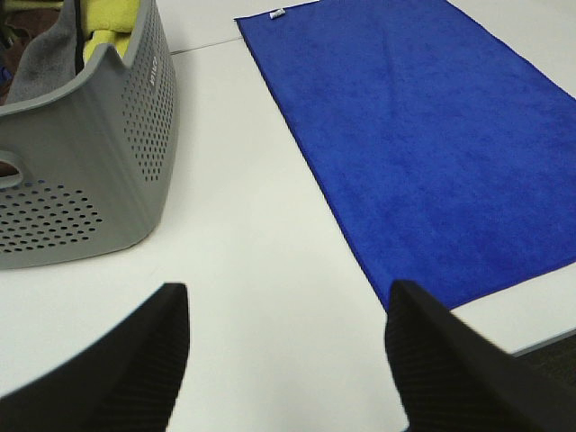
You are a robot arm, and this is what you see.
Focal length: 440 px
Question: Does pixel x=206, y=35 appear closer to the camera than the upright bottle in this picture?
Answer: Not visible

Question: Less than 40 cm between the lens and pixel x=193, y=137?
Answer: No

Question: Compared with the yellow cloth, is pixel x=317, y=25 farther from the camera?
Answer: Yes

